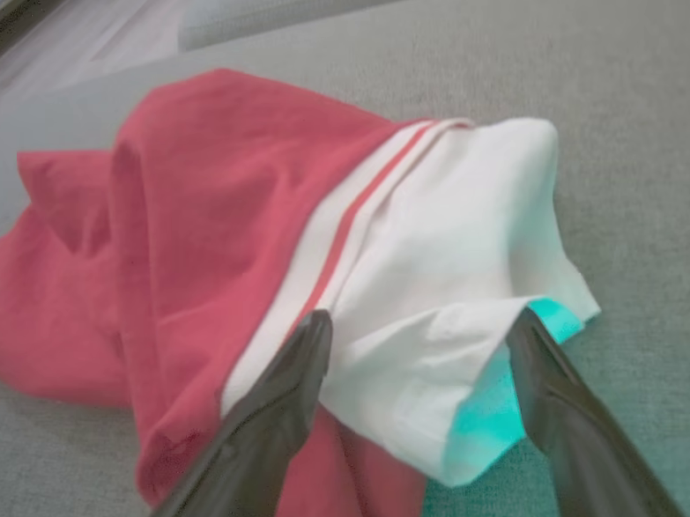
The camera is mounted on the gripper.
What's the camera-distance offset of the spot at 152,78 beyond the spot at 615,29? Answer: About 0.173 meters
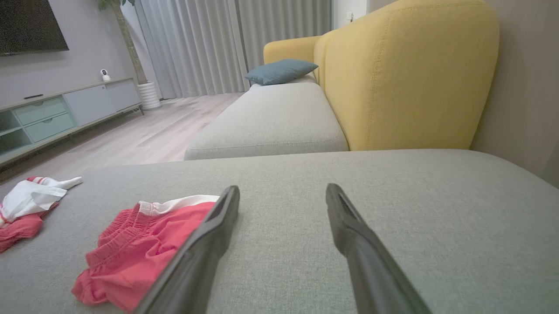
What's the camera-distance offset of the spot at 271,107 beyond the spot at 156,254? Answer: About 0.733 meters
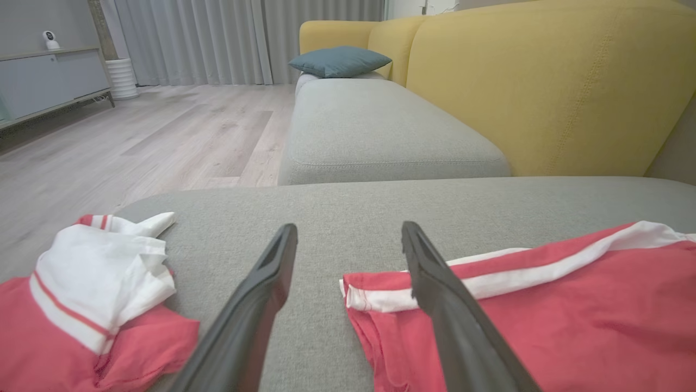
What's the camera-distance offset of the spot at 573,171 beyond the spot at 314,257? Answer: About 0.319 meters
